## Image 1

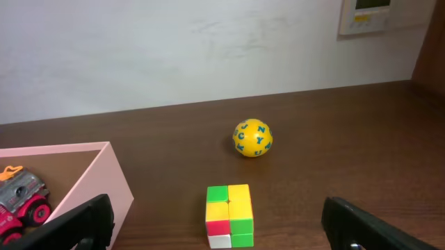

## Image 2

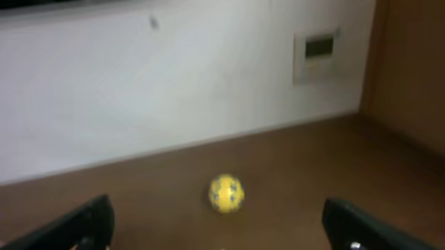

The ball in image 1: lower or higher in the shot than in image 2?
Higher
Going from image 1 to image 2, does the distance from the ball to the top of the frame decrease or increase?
Increase
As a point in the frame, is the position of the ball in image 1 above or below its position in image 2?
Above
